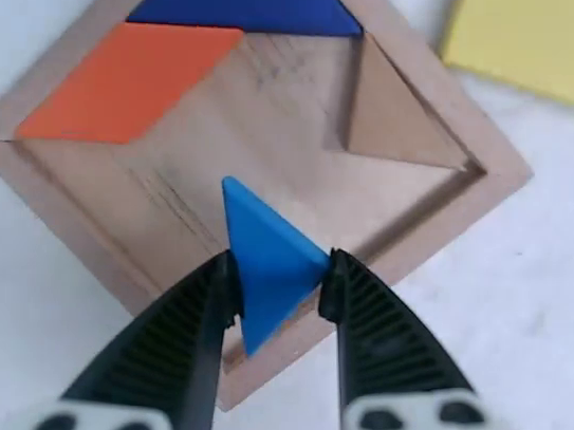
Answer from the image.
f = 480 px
Operator: How far are pixel (x=149, y=321) and the square wooden tray at (x=49, y=199) from each other? (Unit: inches) Tell me briefly.
Robot: Looks like 3.6 inches.
Operator: Next: the square wooden tray at (x=49, y=199) or the small blue triangle at (x=260, y=250), which is closer to the camera? Tell me briefly.
Robot: the small blue triangle
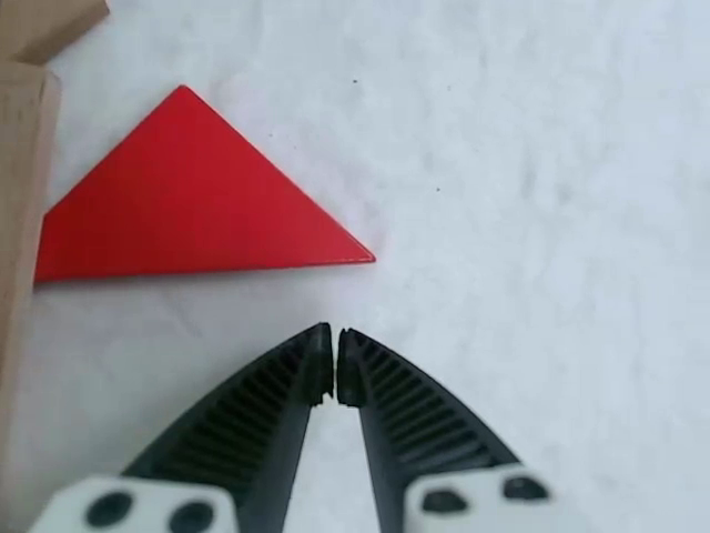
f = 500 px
Operator: How far are the red triangle at (x=188, y=200) and pixel (x=438, y=273) from each other? (Unit: inches) Tell me briefly.
Robot: Looks like 2.8 inches.
Operator: Next: pixel (x=511, y=215) or the red triangle at (x=188, y=200), which is closer to the camera? Tell me briefly.
Robot: the red triangle at (x=188, y=200)
